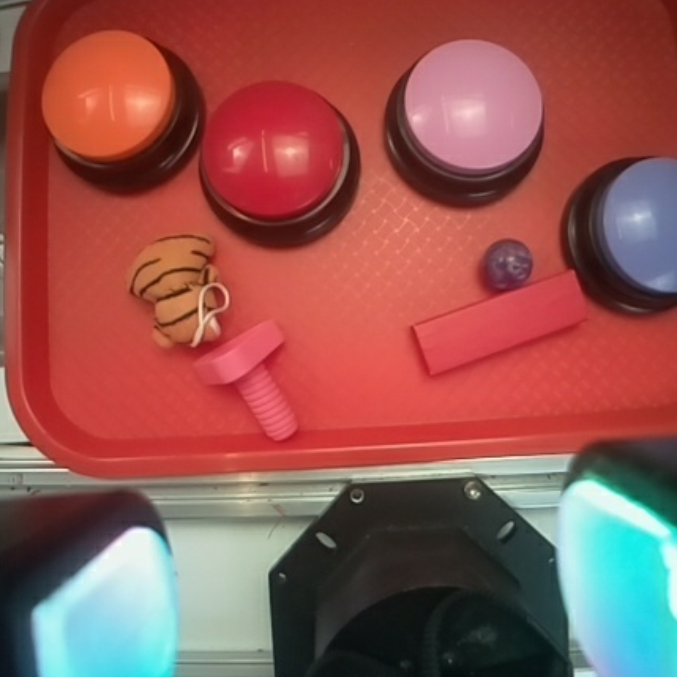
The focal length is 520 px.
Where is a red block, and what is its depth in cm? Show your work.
Pixel: (502, 322)
Edge pixels: (420, 351), (582, 294)
Apparent span = sqrt((582 - 420)^2 + (351 - 294)^2) = 172 px
Real span ≈ 9.2 cm
Distance from the camera = focal length * real span / apparent span = 520 * 9.2 / 172 = 27.8 cm
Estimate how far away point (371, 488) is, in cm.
26.9
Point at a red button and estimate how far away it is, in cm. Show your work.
Pixel: (276, 150)
Edge pixels: (201, 153), (346, 153)
Apparent span = 346 - 201 = 145 px
Real span ≈ 7.2 cm
Distance from the camera = focal length * real span / apparent span = 520 * 7.2 / 145 = 25.8 cm
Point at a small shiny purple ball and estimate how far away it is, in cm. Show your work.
Pixel: (508, 264)
Edge pixels: (483, 265), (532, 265)
Apparent span = 532 - 483 = 49 px
Real span ≈ 2.5 cm
Distance from the camera = focal length * real span / apparent span = 520 * 2.5 / 49 = 26.5 cm
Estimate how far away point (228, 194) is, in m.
0.255
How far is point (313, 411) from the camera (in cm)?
28.2
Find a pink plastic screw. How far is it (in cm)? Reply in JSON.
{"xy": [258, 371], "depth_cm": 26.4}
